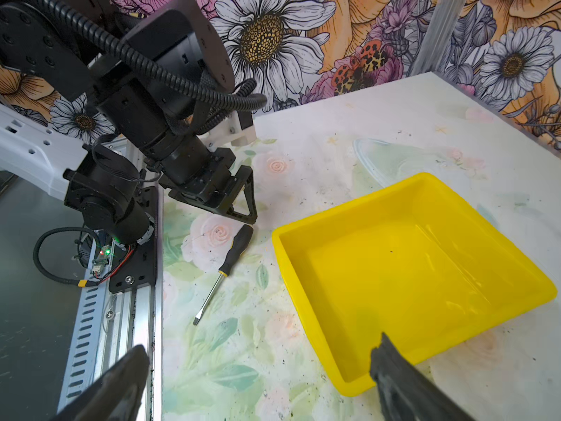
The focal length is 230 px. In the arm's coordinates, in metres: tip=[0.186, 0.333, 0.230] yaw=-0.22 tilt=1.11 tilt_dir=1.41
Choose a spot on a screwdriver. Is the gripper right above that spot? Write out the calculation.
Screwdriver: pixel (242, 239)
Spot straight below the gripper: (280, 389)
Gap right in the image ~ -0.047 m
Gap up in the image ~ 0.183 m
Image right, in the arm's axes = (cos(yaw), sin(yaw)) = (cos(-0.22), sin(-0.22)) = (0.976, -0.218)
Image up, in the arm's axes = (-sin(yaw), cos(yaw)) = (0.218, 0.976)
Move = gap right * image right + gap up * image up = -0.047 * (0.976, -0.218) + 0.183 * (0.218, 0.976) = (-0.006, 0.189) m
Target = tip + move = (0.186, 0.333) + (-0.006, 0.189) = (0.180, 0.522) m
Distance to move = sqrt((-0.006)**2 + 0.189**2) = 0.189 m
Lined up (within 0.02 m)? 0.189 >= 0.02, so no
